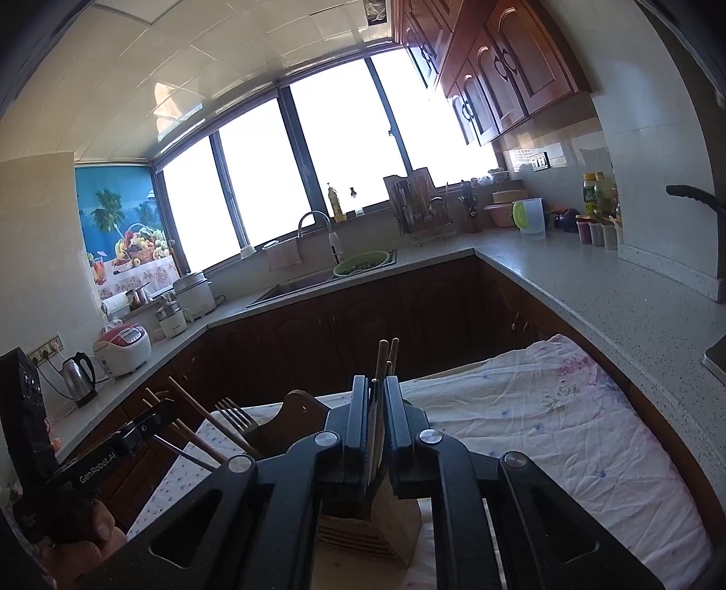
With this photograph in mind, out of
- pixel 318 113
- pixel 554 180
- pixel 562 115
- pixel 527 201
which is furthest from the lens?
pixel 318 113

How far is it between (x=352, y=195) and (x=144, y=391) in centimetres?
158.2

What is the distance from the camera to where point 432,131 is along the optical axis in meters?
1.558

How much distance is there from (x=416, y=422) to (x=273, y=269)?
1.850m

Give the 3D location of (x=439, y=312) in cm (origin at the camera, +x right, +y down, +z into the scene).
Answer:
(31.6, 0.6, 122.4)

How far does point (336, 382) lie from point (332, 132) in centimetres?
161.4

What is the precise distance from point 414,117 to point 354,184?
0.645 metres

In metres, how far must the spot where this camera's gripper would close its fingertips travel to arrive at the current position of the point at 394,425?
0.044

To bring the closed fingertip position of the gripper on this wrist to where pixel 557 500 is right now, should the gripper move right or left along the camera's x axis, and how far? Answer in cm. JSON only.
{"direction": "right", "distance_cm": 4.6}

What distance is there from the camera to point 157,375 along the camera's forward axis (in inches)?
38.05

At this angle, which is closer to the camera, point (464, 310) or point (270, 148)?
point (464, 310)

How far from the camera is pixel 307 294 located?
1256mm

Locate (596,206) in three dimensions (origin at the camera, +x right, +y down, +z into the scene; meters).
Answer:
(0.822, -0.379, 0.707)

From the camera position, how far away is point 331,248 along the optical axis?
1689 millimetres

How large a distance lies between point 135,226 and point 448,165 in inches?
92.86

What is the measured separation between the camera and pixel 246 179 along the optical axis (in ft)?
5.904

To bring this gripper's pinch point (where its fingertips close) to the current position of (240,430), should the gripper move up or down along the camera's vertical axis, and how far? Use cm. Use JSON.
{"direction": "down", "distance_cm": 8.0}

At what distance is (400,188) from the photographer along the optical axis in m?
1.372

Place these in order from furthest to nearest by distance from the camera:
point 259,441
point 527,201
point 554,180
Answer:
point 554,180
point 527,201
point 259,441

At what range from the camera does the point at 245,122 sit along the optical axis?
1635 mm

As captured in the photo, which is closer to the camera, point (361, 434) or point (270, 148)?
point (361, 434)

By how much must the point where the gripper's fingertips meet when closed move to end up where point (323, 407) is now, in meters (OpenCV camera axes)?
(-0.036, 0.038, 0.078)

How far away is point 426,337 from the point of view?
4.184ft

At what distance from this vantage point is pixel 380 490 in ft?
0.522

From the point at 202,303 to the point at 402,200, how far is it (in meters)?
1.420

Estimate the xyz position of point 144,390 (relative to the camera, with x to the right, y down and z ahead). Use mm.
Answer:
(-956, 335, 875)
